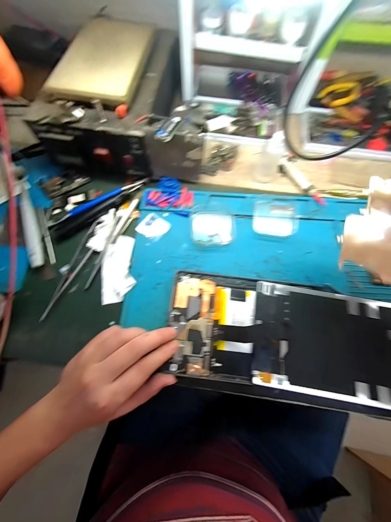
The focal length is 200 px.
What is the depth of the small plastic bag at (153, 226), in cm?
31.3
